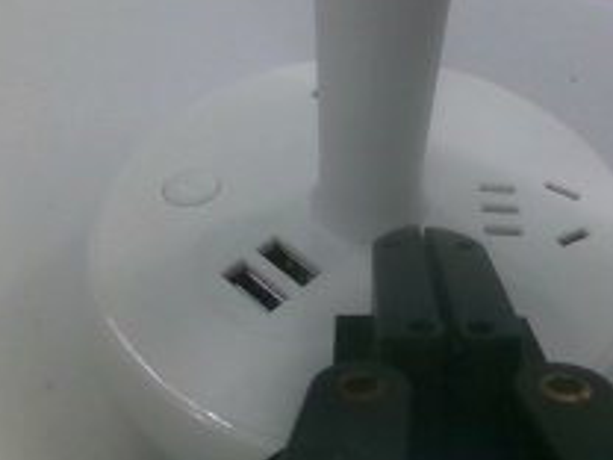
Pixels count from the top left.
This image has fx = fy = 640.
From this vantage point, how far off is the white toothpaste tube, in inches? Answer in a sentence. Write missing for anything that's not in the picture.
missing

need distance the stem @ column 375, row 57 to pixel column 549, row 22
[inches] Answer in a sentence. Write missing for anything that's not in the picture.
They're about 7.5 inches apart.

